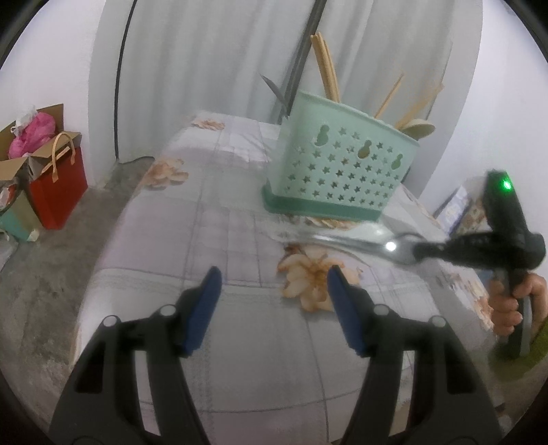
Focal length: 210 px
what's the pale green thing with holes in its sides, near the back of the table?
It's a utensil holder with long-handled utensils standing in it.
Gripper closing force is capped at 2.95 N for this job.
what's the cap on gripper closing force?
2.95 N
The table @ (178, 240) and the spot at pixel (370, 143): distance? Roughly is fine.
225 mm
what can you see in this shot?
A covered table with a utensil holder and some loose utensils on it, a hand with a dark gripper-like device at the right, bags on the floor, and black gripper fingers up front.
Give an estimate of the distance between the mint-green utensil caddy @ (339, 171) and the spot at pixel (241, 49). Roughly is fine.
1014 mm
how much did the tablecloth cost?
Can't tell the price of the tablecloth from a photo.
